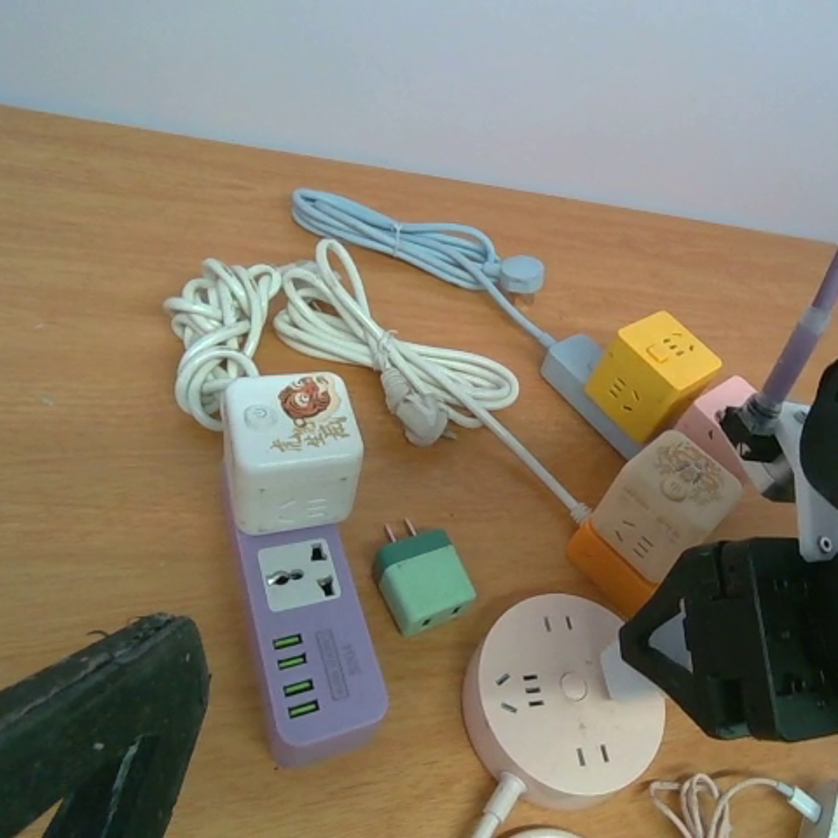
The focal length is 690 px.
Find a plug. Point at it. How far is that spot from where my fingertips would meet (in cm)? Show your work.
Where the fingertips would meet: pixel (522, 655), depth ≈ 9.5 cm
Plug: pixel (421, 576), depth ≈ 35.6 cm
Forward = object depth − fingertip depth = 35.6 − 9.5 = 26.1 cm
Right of the fingertips ≈ -5.1 cm
Down from the fingertips ≈ 5.1 cm
Distance = √(forward² + right² + down²) = √(26.1² + (-5.1)² + 5.1²) = 27.1 cm
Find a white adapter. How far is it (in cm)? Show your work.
Position in the image: (292, 437)
Edges: (287, 375), (300, 527)
Size in the image = √((300 − 287)² + (527 − 375)²) = 153 px
Real size ≈ 7.4 cm
Distance from the camera = focal length × real size / size in the image = 690 × 7.4 / 153 = 33.4 cm
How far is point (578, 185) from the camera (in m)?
0.736
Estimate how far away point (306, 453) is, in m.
0.305
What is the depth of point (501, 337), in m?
0.545
